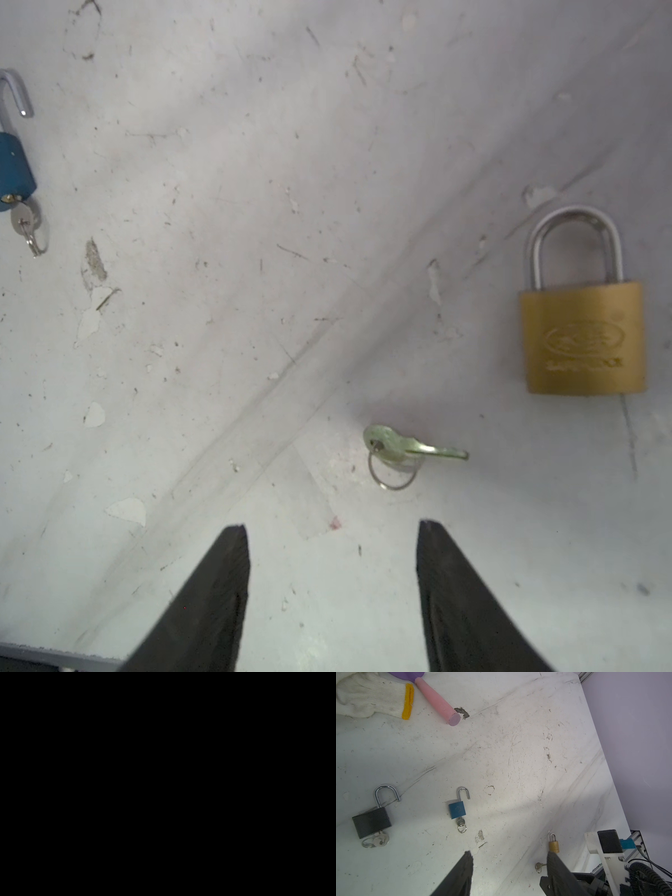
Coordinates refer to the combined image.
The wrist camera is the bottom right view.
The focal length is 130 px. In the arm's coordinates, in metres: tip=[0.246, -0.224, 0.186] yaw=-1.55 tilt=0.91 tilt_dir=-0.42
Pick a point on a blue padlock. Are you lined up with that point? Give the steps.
Blue padlock: pixel (457, 808)
Where the gripper would land if lowered vertically: (464, 844)
Offset right in the picture ≈ -0.020 m
Offset up in the picture ≈ 0.055 m
Picture right, in the arm's axes = (cos(yaw), sin(yaw)) = (cos(-1.55), sin(-1.55)) = (0.021, -1.000)
Picture up, in the arm's axes = (-sin(yaw), cos(yaw)) = (1.000, 0.021)
Move = offset right × picture right + offset up × picture up = -0.020 × (0.021, -1.000) + 0.055 × (1.000, 0.021) = (0.055, 0.021) m
Goal = tip + move = (0.246, -0.224) + (0.055, 0.021) = (0.301, -0.203) m
Distance to move = √(0.055² + 0.021²) = 0.059 m
Lined up (within 0.02 m)? 0.059 ≥ 0.02, so no
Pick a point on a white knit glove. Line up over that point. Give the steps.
White knit glove: pixel (371, 695)
Where the gripper would land if lowered vertically: (464, 844)
Offset right in the picture ≈ -0.168 m
Offset up in the picture ≈ 0.214 m
Picture right, in the arm's axes = (cos(yaw), sin(yaw)) = (cos(-1.55), sin(-1.55)) = (0.021, -1.000)
Picture up, in the arm's axes = (-sin(yaw), cos(yaw)) = (1.000, 0.021)
Move = offset right × picture right + offset up × picture up = -0.168 × (0.021, -1.000) + 0.214 × (1.000, 0.021) = (0.210, 0.172) m
Goal = tip + move = (0.246, -0.224) + (0.210, 0.172) = (0.456, -0.052) m
Distance to move = √(0.210² + 0.172²) = 0.271 m
Lined up before the move (within 0.02 m)? 0.271 ≥ 0.02, so no
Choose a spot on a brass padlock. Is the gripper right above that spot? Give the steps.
Brass padlock: pixel (553, 845)
Where the gripper would land if lowered vertically: (464, 844)
Offset right in the picture ≈ 0.204 m
Offset up in the picture ≈ -0.010 m
Picture right, in the arm's axes = (cos(yaw), sin(yaw)) = (cos(-1.55), sin(-1.55)) = (0.021, -1.000)
Picture up, in the arm's axes = (-sin(yaw), cos(yaw)) = (1.000, 0.021)
Move = offset right × picture right + offset up × picture up = 0.204 × (0.021, -1.000) + (-0.010) × (1.000, 0.021) = (-0.006, -0.204) m
Goal = tip + move = (0.246, -0.224) + (-0.006, -0.204) = (0.240, -0.428) m
Distance to move = √((-0.006)² + (-0.204)²) = 0.204 m
Lined up (within 0.02 m)? 0.204 ≥ 0.02, so no
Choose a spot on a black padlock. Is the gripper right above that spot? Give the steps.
Black padlock: pixel (372, 821)
Where the gripper would land if lowered vertically: (464, 844)
Offset right in the picture ≈ -0.124 m
Offset up in the picture ≈ 0.034 m
Picture right, in the arm's axes = (cos(yaw), sin(yaw)) = (cos(-1.55), sin(-1.55)) = (0.021, -1.000)
Picture up, in the arm's axes = (-sin(yaw), cos(yaw)) = (1.000, 0.021)
Move = offset right × picture right + offset up × picture up = -0.124 × (0.021, -1.000) + 0.034 × (1.000, 0.021) = (0.031, 0.125) m
Goal = tip + move = (0.246, -0.224) + (0.031, 0.125) = (0.277, -0.099) m
Distance to move = √(0.031² + 0.125²) = 0.129 m
Lined up (within 0.02 m)? 0.129 ≥ 0.02, so no
